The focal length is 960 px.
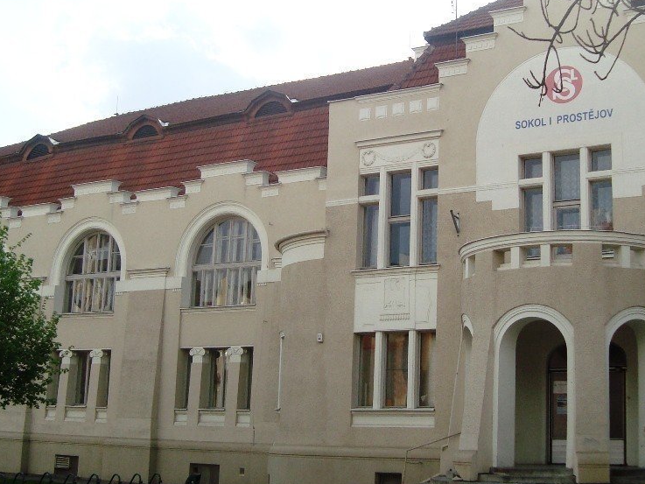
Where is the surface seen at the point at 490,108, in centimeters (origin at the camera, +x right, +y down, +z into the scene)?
(374, -298, 2121)

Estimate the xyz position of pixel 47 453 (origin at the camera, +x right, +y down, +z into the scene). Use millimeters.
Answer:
(-8018, 6198, 29001)

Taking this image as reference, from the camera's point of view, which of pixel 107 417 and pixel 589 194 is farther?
pixel 107 417

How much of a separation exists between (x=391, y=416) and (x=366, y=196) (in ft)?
16.9

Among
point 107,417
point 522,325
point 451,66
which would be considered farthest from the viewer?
point 107,417

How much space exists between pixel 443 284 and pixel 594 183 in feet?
12.8

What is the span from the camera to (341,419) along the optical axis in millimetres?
21759

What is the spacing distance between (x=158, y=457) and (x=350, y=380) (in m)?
7.34

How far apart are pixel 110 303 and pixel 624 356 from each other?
638 inches

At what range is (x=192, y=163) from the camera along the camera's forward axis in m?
29.2

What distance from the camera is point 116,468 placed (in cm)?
2691

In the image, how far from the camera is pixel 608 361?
1806cm

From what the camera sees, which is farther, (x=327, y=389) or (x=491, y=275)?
(x=327, y=389)

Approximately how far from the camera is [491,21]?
916 inches

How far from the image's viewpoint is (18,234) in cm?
3200

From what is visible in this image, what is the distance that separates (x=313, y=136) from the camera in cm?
2649

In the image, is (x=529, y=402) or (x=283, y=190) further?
(x=283, y=190)

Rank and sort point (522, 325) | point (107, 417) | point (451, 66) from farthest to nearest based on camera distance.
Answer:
point (107, 417) → point (451, 66) → point (522, 325)

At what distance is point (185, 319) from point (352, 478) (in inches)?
308

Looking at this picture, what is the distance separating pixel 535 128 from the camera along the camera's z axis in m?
20.5

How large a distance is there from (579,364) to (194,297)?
42.5ft

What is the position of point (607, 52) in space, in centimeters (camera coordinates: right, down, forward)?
(601, -401, 1990)

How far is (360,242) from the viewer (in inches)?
887
